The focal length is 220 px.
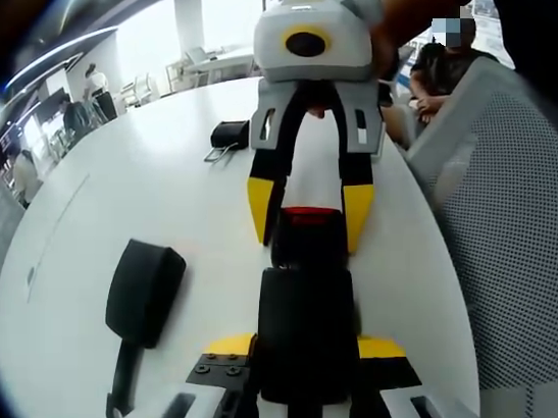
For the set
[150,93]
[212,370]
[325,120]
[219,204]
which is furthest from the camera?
[150,93]

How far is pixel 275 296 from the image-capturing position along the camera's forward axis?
10.4 centimetres

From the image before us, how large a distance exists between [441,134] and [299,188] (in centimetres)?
18.3

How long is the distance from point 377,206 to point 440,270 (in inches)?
3.21

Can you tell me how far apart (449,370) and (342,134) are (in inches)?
7.49

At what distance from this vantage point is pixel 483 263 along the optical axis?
0.399 ft

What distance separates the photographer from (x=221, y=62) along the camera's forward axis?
1495 millimetres

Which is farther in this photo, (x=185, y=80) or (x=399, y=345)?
(x=185, y=80)

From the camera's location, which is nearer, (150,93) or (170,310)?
(170,310)

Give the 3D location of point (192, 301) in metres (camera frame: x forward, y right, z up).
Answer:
(0.139, -0.065, -0.065)

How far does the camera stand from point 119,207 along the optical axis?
22.9 cm

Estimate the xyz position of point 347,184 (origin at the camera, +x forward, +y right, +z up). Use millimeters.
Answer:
(140, 46, 17)

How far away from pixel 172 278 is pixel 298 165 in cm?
16.9

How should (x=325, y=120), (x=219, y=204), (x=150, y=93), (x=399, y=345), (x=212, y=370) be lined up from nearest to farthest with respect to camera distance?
(x=212, y=370) < (x=399, y=345) < (x=219, y=204) < (x=325, y=120) < (x=150, y=93)

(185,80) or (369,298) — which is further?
(185,80)

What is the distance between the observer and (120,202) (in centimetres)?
23.7

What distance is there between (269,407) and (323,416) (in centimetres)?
3.2

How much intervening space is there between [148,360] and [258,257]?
0.397 feet

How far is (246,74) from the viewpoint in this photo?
238.9cm

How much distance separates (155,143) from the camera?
0.346 m

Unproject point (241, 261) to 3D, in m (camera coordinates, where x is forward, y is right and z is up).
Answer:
(0.159, -0.029, -0.039)

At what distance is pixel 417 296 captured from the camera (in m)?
0.122

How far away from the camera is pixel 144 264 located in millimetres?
130
